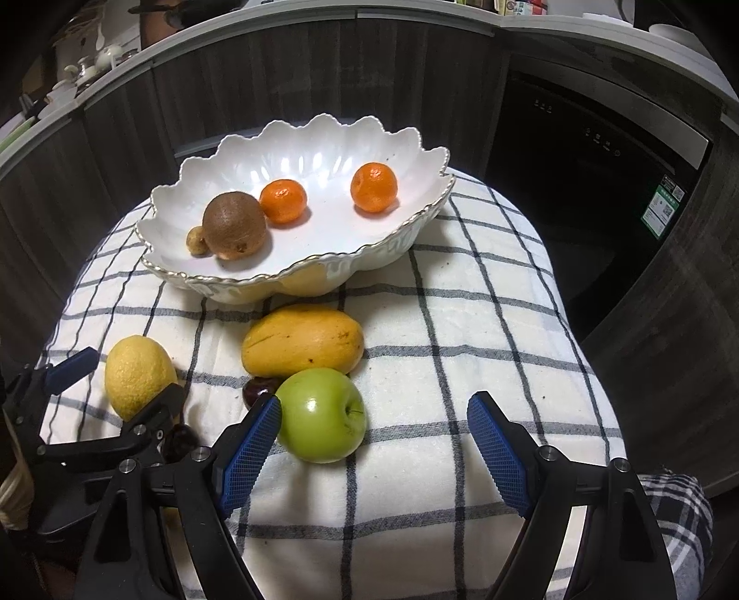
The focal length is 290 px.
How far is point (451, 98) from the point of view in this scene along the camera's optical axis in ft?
1.935

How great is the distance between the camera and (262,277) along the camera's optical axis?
0.476 feet

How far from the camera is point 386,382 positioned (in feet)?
0.569

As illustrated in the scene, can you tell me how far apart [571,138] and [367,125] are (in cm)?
40.1

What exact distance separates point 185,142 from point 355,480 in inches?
38.71

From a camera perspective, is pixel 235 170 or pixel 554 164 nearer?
pixel 235 170

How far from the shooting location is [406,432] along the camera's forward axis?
155mm

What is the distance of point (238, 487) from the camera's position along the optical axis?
0.070 m

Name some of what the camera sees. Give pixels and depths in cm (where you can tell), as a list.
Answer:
- small tan fruit [196,241]: 20.7 cm
- scalloped white bowl [407,162]: 26.6 cm
- speckled yellow mango [303,340]: 15.2 cm
- dark cherry [257,390]
- fuzzy brown kiwi [234,225]: 19.3 cm
- glossy green apple [321,414]: 12.0 cm

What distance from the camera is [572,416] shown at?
6.10 inches

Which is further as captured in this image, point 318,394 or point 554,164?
point 554,164

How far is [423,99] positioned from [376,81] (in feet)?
0.455

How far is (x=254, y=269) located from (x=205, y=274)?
4.4 centimetres

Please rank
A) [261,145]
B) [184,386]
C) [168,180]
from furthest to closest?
[168,180]
[261,145]
[184,386]

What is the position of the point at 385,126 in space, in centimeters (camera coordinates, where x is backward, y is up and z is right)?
(-67.0, 54.3, 3.3)

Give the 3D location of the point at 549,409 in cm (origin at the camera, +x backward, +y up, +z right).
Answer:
(-15.9, -6.1, 11.9)

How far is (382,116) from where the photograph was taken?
643 mm

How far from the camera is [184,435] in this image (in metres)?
0.127
